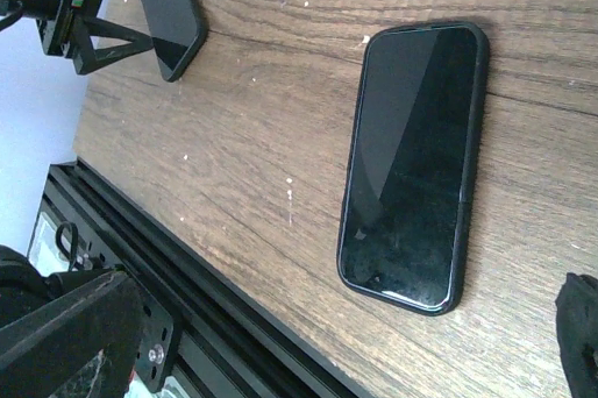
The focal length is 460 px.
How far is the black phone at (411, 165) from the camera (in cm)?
24.6
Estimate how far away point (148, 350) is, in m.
0.386
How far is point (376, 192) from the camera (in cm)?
25.4
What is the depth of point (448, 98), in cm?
23.4
